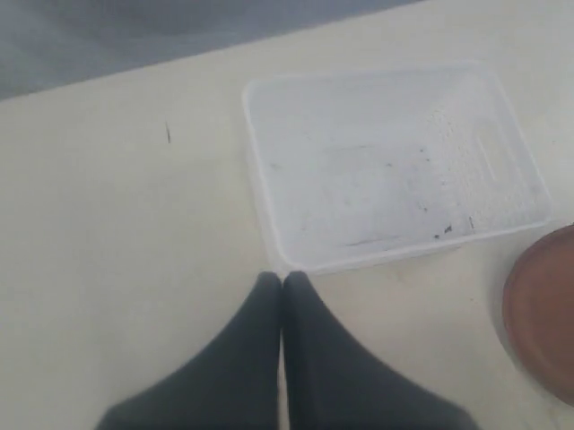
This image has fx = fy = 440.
shallower of pixel 279,216 and pixel 248,37 ... pixel 279,216
pixel 231,244 depth value ... 14.8 in
pixel 39,264 camera distance ... 13.5 in
pixel 353,133 depth (from camera) ... 16.7 in
